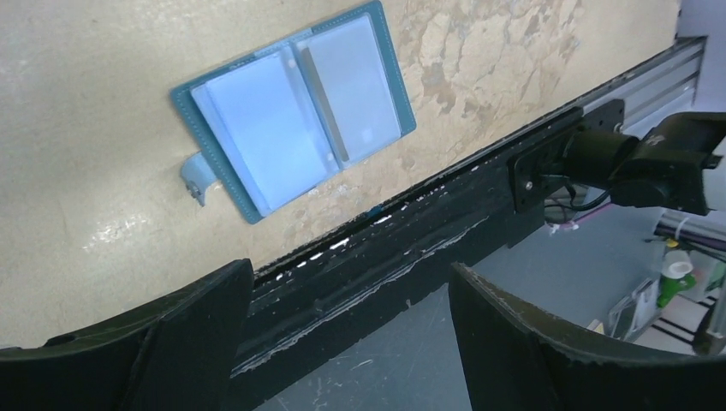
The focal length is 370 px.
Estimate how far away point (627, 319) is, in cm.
68.1
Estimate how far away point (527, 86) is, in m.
0.377
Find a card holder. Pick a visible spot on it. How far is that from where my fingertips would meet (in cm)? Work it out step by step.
Where the fingertips would meet: pixel (348, 269), depth ≈ 14.8 cm
Card holder: pixel (294, 111), depth ≈ 25.1 cm
Ahead = object depth − fingertip depth = 25.1 − 14.8 = 10.3 cm
Right of the fingertips ≈ -4.3 cm
Down from the fingertips ≈ -9.1 cm
Distance = √(ahead² + right² + down²) = √(10.3² + (-4.3)² + (-9.1)²) = 14.4 cm
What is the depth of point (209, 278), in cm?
11.8
